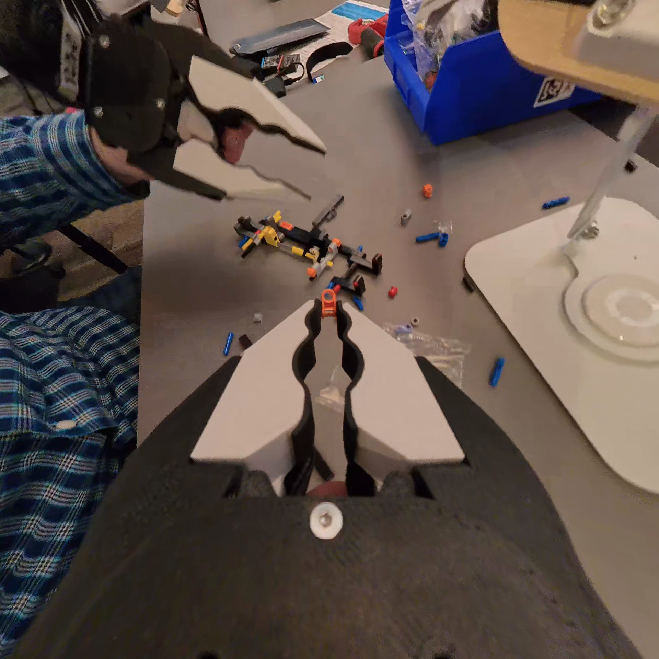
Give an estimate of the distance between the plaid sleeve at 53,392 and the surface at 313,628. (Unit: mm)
~293 millimeters.
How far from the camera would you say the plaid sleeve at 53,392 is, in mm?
~227 millimeters.
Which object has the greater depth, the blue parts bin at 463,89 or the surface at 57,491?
The blue parts bin at 463,89.
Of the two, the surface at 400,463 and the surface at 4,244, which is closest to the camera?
The surface at 400,463.
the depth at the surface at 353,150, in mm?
~390 millimeters.
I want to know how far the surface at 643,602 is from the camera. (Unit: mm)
~156 millimeters.
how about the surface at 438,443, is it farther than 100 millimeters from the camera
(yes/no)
No.
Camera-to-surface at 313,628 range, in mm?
~38 millimeters.
